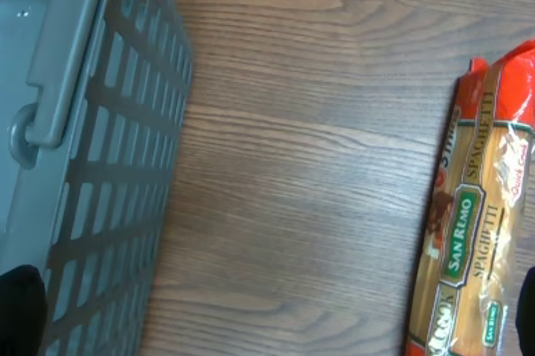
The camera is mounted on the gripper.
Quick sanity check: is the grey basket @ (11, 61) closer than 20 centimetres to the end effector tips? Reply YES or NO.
NO
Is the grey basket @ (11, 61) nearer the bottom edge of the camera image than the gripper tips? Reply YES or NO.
NO
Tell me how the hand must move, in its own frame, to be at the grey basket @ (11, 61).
26.1 centimetres left, then 5.9 centimetres down, then 35.8 centimetres forward
